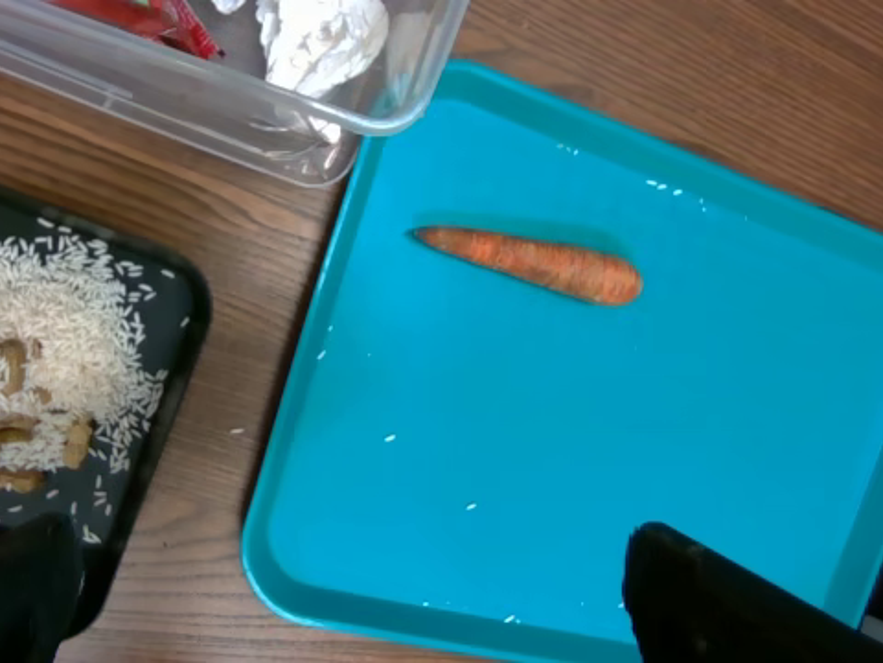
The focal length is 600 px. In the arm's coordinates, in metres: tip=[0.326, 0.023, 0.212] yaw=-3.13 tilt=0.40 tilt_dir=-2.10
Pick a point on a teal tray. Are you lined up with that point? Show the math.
Teal tray: pixel (514, 420)
Going straight down, the gripper lands at: (262, 350)
Offset right in the picture ≈ 0.140 m
Offset up in the picture ≈ -0.044 m
Picture right, in the arm's axes = (cos(yaw), sin(yaw)) = (cos(-3.13), sin(-3.13)) = (-1.000, -0.012)
Picture up, in the arm's axes = (-sin(yaw), cos(yaw)) = (0.012, -1.000)
Move = offset right × picture right + offset up × picture up = 0.140 × (-1.000, -0.012) + (-0.044) × (0.012, -1.000) = (-0.141, 0.042) m
Goal = tip + move = (0.326, 0.023) + (-0.141, 0.042) = (0.185, 0.065) m
Distance to move = √((-0.141)² + 0.042²) = 0.147 m
Lined up (within 0.02 m)? 0.147 ≥ 0.02, so no
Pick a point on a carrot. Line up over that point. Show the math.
Carrot: pixel (580, 273)
Going straight down, the gripper lands at: (262, 350)
Offset right in the picture ≈ 0.161 m
Offset up in the picture ≈ 0.040 m
Picture right, in the arm's axes = (cos(yaw), sin(yaw)) = (cos(-3.13), sin(-3.13)) = (-1.000, -0.012)
Picture up, in the arm's axes = (-sin(yaw), cos(yaw)) = (0.012, -1.000)
Move = offset right × picture right + offset up × picture up = 0.161 × (-1.000, -0.012) + 0.040 × (0.012, -1.000) = (-0.161, -0.042) m
Goal = tip + move = (0.326, 0.023) + (-0.161, -0.042) = (0.165, -0.019) m
Distance to move = √((-0.161)² + (-0.042)²) = 0.166 m
Lined up before the move (within 0.02 m)? 0.166 ≥ 0.02, so no
